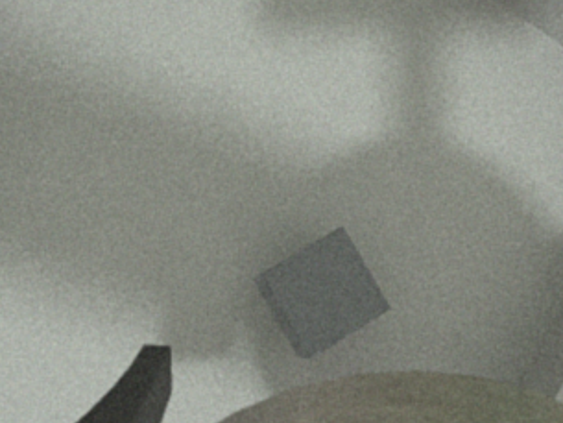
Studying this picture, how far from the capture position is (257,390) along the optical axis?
0.710 feet

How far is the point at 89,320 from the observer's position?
214mm

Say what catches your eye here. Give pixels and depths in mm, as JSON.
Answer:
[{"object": "cube", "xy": [322, 294], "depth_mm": 199}, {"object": "tray", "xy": [172, 148], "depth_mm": 222}]

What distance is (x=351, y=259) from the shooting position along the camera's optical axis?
7.89 inches

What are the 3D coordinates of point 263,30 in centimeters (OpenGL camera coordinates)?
(-0.5, 4.8, -22.9)

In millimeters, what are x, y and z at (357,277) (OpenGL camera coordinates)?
(18, -15, -200)

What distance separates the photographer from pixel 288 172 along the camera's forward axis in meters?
0.224

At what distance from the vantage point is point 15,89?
8.64 inches

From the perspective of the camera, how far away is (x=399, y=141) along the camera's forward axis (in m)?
0.229

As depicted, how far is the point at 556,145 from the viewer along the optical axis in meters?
0.234

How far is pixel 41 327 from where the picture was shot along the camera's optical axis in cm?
21.3
